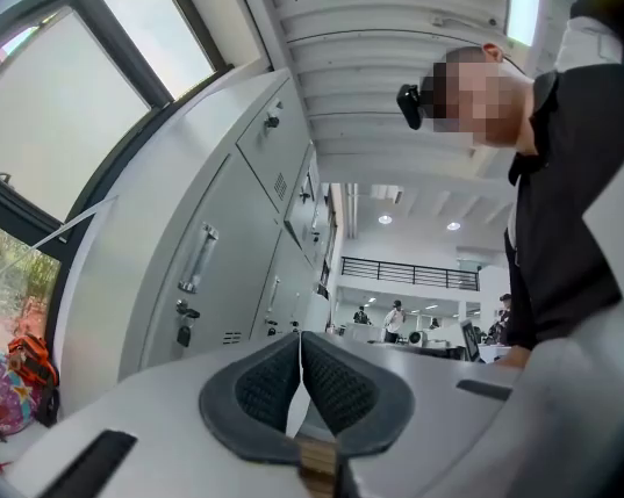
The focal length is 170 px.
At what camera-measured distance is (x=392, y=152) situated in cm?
177.9

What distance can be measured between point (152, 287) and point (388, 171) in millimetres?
2083

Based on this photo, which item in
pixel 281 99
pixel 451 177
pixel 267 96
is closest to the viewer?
pixel 267 96

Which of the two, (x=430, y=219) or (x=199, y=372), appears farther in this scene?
(x=430, y=219)

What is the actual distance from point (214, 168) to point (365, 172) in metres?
1.874

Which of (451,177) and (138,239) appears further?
(451,177)

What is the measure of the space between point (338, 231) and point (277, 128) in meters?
5.997

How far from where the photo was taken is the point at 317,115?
1.551 meters

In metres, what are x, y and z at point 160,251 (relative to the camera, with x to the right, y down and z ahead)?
(-0.203, 0.002, 0.189)

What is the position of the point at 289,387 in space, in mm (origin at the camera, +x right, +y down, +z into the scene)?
(-13, 87, 92)

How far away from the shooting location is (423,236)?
5.544 metres

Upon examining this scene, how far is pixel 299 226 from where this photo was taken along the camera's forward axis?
68.2 centimetres

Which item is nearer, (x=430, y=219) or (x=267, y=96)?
(x=267, y=96)

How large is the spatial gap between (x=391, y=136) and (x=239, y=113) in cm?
185.0

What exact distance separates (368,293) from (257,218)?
240.89 inches

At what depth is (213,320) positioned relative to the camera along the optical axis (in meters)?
0.287

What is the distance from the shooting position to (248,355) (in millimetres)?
75

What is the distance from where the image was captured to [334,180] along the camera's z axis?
6.705ft

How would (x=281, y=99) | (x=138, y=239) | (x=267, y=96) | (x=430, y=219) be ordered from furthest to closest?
1. (x=430, y=219)
2. (x=281, y=99)
3. (x=267, y=96)
4. (x=138, y=239)

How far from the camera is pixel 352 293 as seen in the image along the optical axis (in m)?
6.061

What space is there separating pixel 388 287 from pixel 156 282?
6.304 metres

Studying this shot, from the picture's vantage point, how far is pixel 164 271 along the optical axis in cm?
19.4

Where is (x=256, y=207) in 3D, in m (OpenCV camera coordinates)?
(-0.134, -0.102, 0.404)
